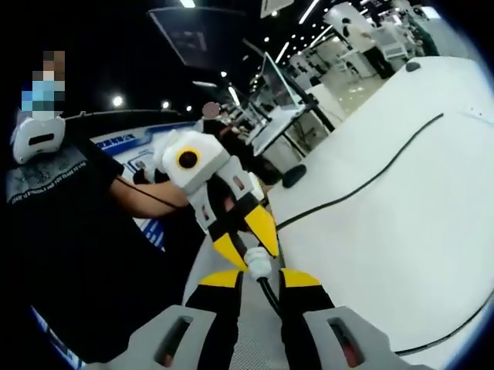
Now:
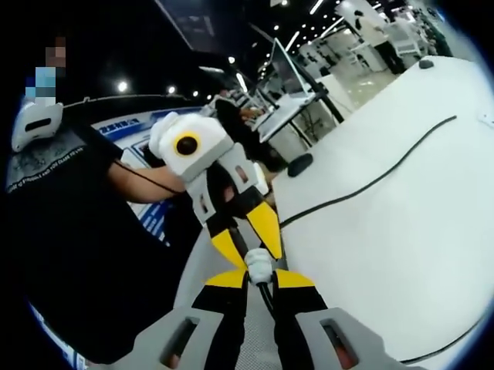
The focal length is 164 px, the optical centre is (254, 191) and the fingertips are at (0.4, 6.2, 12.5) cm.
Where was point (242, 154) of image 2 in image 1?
[238, 165]
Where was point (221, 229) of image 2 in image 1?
[222, 233]
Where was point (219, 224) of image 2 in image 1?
[220, 230]
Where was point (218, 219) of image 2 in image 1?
[219, 225]
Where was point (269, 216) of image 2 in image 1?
[266, 218]
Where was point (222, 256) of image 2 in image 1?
[224, 258]
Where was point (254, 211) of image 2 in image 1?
[251, 214]
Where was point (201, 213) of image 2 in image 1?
[203, 220]
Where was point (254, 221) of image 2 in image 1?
[251, 223]
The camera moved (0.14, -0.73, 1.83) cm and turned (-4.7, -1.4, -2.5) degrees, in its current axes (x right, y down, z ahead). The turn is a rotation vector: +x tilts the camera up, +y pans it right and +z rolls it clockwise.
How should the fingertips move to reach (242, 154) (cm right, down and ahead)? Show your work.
Match in image 1: (238, 165)
Lens distortion: small
Without the rotation = (238, 165) rotated by (4.7, 1.4, 2.5) degrees = (243, 150)
Shift in y = 150 − 154 = -4 px, too small to triangulate
Estimated depth ≈ 17.3 cm
Right of the camera = (x − centre x) × depth / focal length = (242 − 254) × 17.3 / 164 = -1.3 cm
Down from the camera = (y − centre y) × depth / focal length = (154 − 191) × 17.3 / 164 = -3.9 cm
Offset = (right, down, depth) − fingertips = (-1.3, -3.9, 17.3) − (0.4, 6.2, 12.5) = (-1.7, -10.1, 4.8) cm
Would the fingertips close on that exact spot? no
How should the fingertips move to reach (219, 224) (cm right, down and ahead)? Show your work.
Match in image 1: (220, 230)
Lens distortion: small
Without the rotation = (220, 230) rotated by (4.7, 1.4, 2.5) degrees = (223, 214)
Shift in y = 214 − 224 = -10 px
Pixels from centre = 214 − 191 = 23 px
Depth = (focal length × move down − pixels from centre × move ahead) / shift = (164 × (-0.73) − 23 × 1.83) / (-10) = (-119.72 − 42.09) / (-10) = -161.81 / (-10) = 16.2 cm
Right of the camera ≈ -3.6 cm
Down from the camera ≈ 3.4 cm
Offset = (right, down, depth) − fingertips = (-3.6, 3.4, 16.2) − (0.4, 6.2, 12.5) = (-4.0, -2.8, 3.7) cm
Would the fingertips close on that exact spot? no
